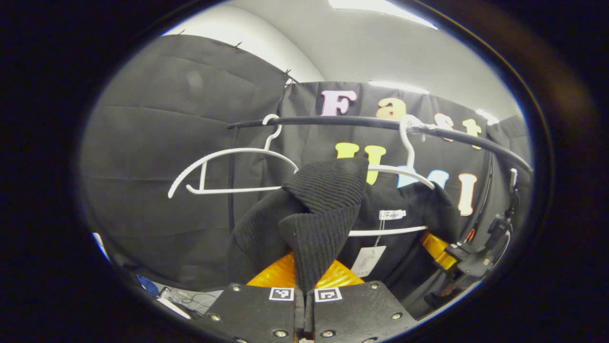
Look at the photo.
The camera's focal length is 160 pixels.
**Question:** Let me know the depth of the surface at column 345, row 131. In cm, please. Reply in plain English.
**Answer:** It's about 101.0 centimeters away.

**Question:** Please report the distance between the lens and the surface at column 401, row 220. In cm, please. Reply in plain English.
**Answer:** That's 20.5 centimeters.

**Question:** Can you tell me whether the surface at column 362, row 65 or the surface at column 252, row 176 is closer to the camera? Reply in plain English.
**Answer:** The surface at column 252, row 176 is closest.

**Question:** What's the camera depth reading for the surface at column 300, row 283 (cm)? Reply in plain English.
**Answer:** It's roughly 7.2 centimeters from the lens.

